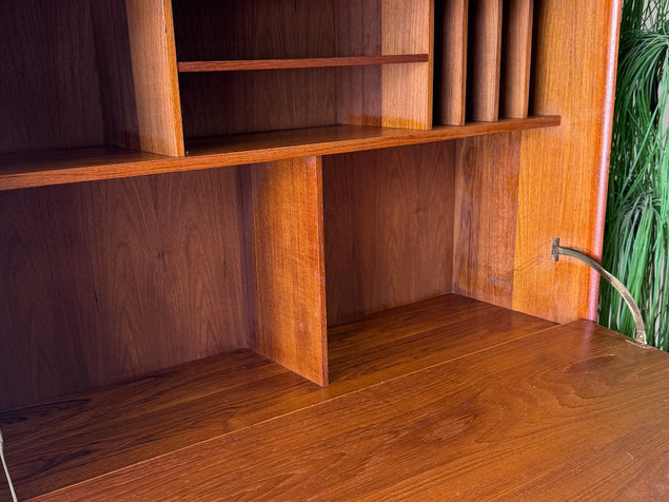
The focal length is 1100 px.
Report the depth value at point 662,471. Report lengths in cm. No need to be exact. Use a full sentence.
The depth of point 662,471 is 116 centimeters.
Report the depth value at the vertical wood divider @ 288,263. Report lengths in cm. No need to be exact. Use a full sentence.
The depth of the vertical wood divider @ 288,263 is 138 centimeters.
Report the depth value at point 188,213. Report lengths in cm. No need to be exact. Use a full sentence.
The depth of point 188,213 is 143 centimeters.
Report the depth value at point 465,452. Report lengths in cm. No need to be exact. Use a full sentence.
The depth of point 465,452 is 119 centimeters.
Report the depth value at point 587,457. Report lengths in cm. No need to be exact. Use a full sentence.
The depth of point 587,457 is 118 centimeters.
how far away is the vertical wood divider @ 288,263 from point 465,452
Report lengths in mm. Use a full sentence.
distance from point 465,452 to the vertical wood divider @ 288,263 is roughly 341 millimeters
